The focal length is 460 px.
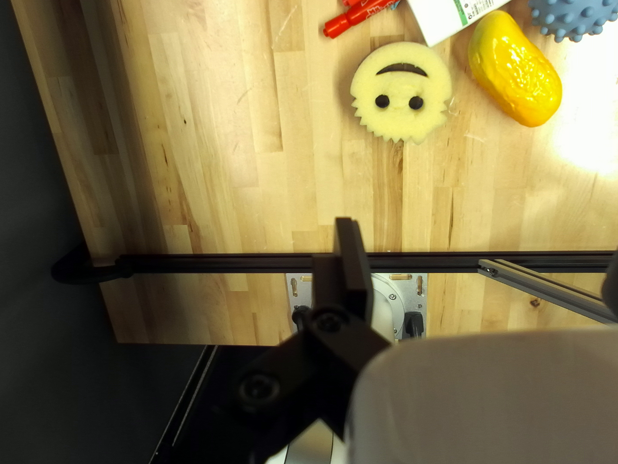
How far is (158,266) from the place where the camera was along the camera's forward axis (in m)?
0.62

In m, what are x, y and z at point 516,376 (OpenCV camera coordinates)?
(0.032, 0.023, 0.072)

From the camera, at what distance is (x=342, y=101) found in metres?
0.52

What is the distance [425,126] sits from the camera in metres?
0.48

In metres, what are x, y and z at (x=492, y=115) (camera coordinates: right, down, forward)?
(0.201, -0.128, 0.506)

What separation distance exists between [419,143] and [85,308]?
1.740 ft

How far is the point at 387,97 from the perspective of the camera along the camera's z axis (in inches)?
19.17

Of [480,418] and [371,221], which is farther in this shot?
[371,221]

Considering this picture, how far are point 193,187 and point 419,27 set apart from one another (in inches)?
12.70

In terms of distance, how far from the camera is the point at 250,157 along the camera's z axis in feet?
1.83

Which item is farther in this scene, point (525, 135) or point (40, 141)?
point (40, 141)

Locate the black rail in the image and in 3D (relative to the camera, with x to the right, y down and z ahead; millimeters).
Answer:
(210, 262), at (-134, 41, 615)

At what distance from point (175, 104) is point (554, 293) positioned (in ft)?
1.56

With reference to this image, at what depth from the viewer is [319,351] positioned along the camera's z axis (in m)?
0.10

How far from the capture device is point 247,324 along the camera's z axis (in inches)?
26.33

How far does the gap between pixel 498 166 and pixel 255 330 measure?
39.7 cm

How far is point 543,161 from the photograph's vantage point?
1.707ft

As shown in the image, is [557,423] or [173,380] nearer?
[557,423]
